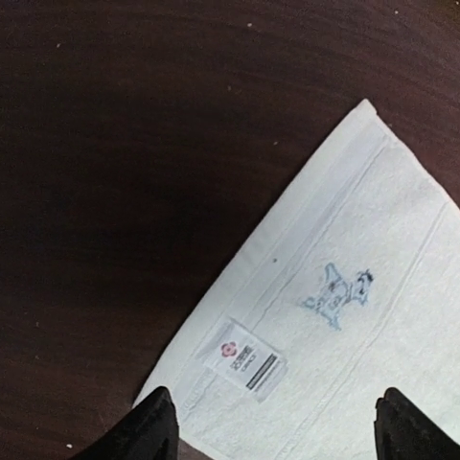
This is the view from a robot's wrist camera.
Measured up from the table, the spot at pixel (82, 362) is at 0.0 cm.
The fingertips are 8.6 cm off the table.
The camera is 17.8 cm above the table.
